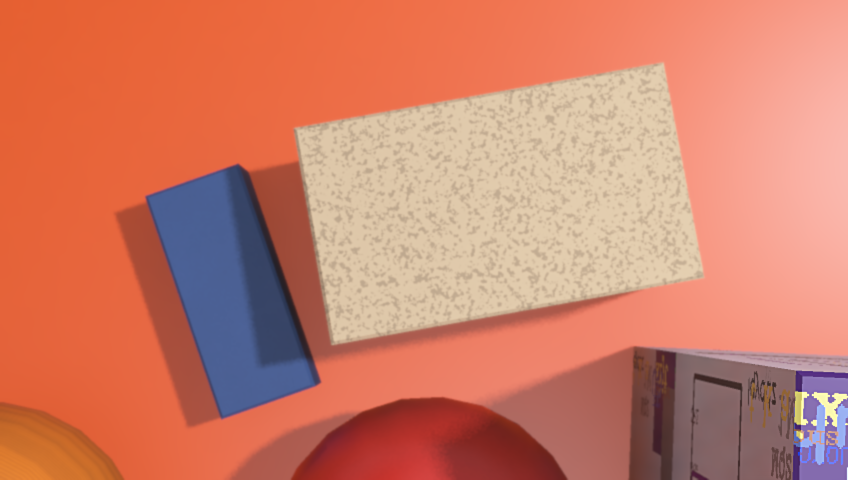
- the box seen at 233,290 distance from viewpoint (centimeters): 34
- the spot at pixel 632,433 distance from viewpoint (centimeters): 36
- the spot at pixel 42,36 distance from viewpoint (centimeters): 37
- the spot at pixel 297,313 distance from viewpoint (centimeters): 36
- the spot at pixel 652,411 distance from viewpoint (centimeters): 33
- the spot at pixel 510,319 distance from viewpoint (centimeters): 37
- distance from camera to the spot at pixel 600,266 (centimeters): 31
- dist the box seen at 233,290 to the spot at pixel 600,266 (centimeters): 10
